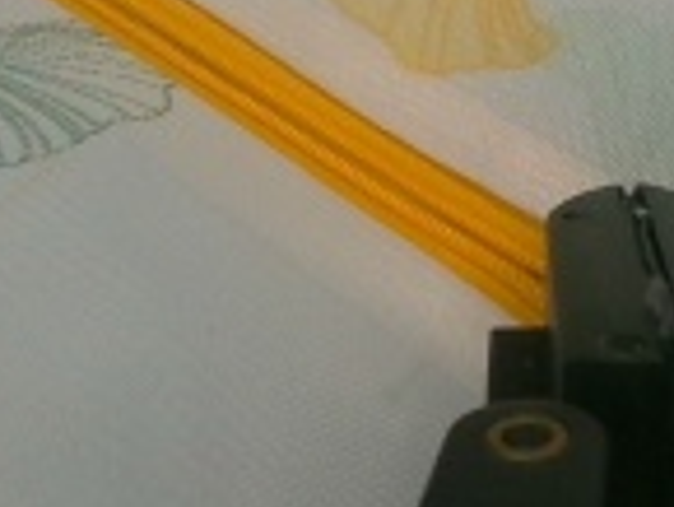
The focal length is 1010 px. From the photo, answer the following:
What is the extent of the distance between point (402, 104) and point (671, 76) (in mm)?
31

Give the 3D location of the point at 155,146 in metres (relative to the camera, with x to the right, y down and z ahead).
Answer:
(-0.021, -0.013, 0.128)

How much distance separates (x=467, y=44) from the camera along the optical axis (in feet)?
0.383

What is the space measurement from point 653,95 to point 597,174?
1.1 cm

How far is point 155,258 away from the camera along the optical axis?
11.9 cm

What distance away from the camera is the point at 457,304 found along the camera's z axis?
0.103 meters

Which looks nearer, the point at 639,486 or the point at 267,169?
the point at 639,486

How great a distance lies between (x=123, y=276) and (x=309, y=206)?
0.85 inches

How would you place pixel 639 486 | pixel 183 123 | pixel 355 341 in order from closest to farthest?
1. pixel 639 486
2. pixel 355 341
3. pixel 183 123

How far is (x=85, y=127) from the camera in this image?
0.133m

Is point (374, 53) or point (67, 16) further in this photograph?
point (67, 16)

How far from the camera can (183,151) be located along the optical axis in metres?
0.126

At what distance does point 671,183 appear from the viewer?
0.326ft

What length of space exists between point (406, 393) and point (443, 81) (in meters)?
0.037

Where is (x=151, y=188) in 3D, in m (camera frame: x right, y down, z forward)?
(-0.021, -0.008, 0.125)

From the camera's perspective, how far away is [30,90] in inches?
5.51

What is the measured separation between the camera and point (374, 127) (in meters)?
0.116

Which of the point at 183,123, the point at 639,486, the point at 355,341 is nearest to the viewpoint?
the point at 639,486

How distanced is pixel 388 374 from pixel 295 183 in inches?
1.06

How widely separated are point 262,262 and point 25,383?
0.027 meters

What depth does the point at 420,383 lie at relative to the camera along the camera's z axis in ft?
0.332

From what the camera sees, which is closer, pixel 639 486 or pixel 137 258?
pixel 639 486

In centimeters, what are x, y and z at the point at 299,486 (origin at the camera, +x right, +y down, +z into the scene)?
(-0.3, 2.2, 10.0)
